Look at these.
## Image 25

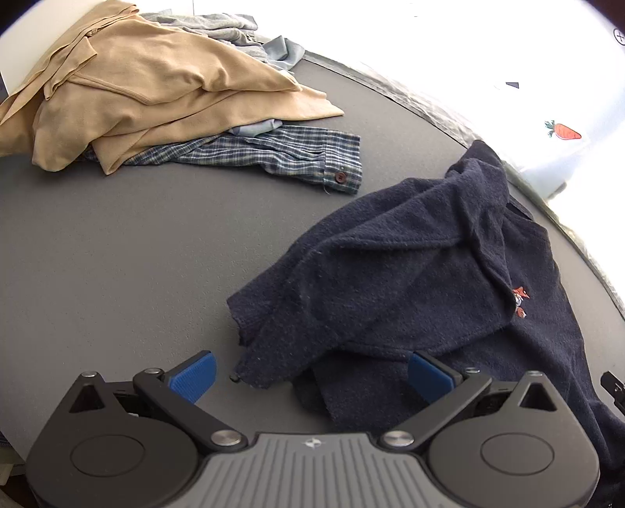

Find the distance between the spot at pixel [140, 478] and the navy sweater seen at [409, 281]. Looks like 9.0 in.
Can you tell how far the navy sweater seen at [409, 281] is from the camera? 9.2 in.
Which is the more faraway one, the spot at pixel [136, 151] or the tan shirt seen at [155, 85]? The spot at pixel [136, 151] is farther.
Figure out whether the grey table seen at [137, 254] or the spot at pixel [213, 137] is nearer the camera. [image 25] I'd say the grey table seen at [137, 254].
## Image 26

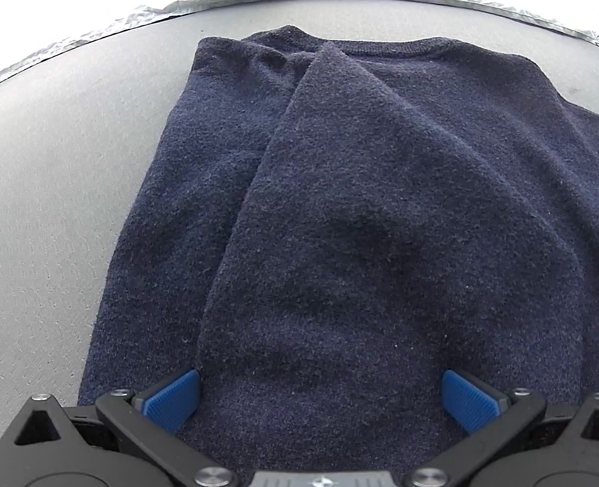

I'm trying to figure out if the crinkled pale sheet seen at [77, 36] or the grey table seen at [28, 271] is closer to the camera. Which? Closer: the grey table
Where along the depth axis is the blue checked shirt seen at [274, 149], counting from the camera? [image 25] That's 12.4 in.
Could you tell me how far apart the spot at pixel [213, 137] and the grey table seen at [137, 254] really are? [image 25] Straight line: 6.6 in.
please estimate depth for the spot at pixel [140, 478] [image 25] Around 1.6 in.
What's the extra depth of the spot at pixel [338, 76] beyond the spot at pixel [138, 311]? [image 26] Around 2.3 in, I think.
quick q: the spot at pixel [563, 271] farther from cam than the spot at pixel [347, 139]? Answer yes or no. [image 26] No.
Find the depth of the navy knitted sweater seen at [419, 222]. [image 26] Approximately 6.0 in.
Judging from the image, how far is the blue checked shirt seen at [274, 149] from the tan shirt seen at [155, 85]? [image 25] Looks like 6.6 in.
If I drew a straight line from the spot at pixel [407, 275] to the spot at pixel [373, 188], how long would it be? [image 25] Close to 6.0 in.
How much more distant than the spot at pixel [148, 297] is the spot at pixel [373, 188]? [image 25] Roughly 4.3 in farther from the camera.
